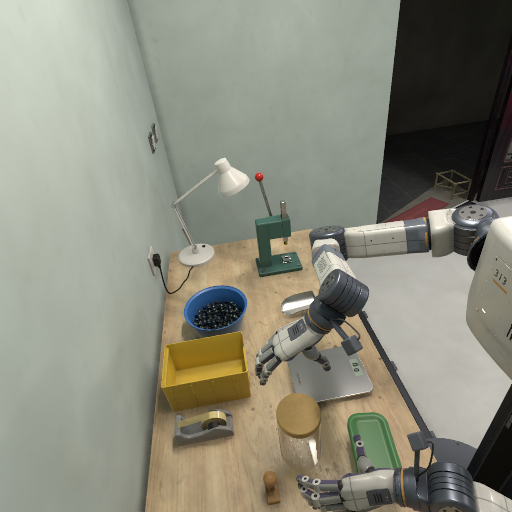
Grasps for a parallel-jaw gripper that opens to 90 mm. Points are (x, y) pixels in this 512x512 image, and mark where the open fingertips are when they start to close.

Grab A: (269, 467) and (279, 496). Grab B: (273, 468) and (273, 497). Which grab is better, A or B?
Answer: A

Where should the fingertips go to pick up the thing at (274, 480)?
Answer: [[260, 485], [282, 480]]

